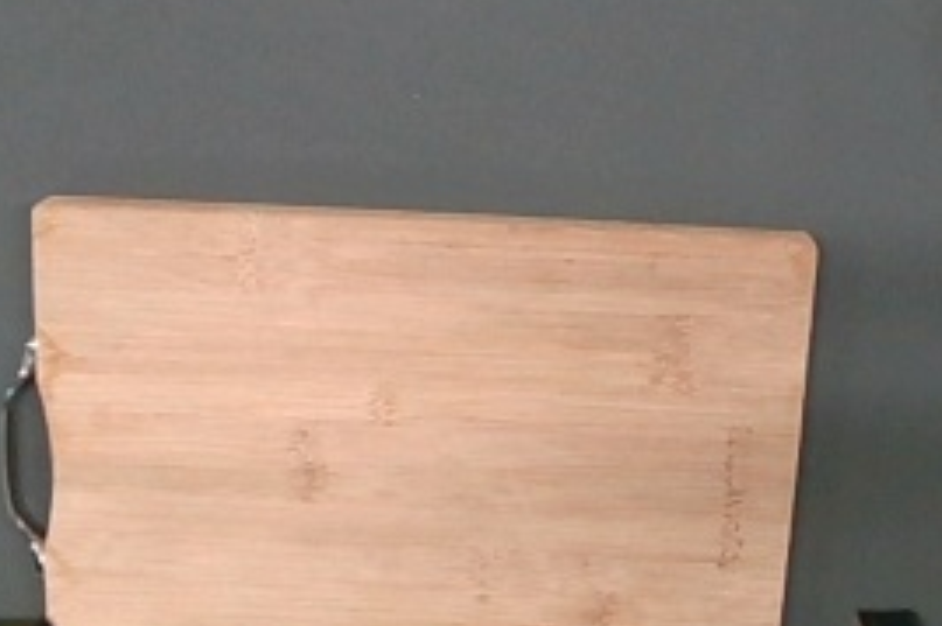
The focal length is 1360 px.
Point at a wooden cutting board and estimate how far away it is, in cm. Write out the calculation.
Pixel: (400, 470)
Opposite edges: (53, 452), (792, 487)
Size in the image = √((792 − 53)² + (487 − 452)²) = 740 px
Real size ≈ 32.3 cm
Depth = focal length × real size ÷ size in the image = 1360 × 32.3 ÷ 740 = 59.4 cm
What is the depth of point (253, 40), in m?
0.563
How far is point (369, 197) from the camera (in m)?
0.578
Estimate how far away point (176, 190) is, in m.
0.577
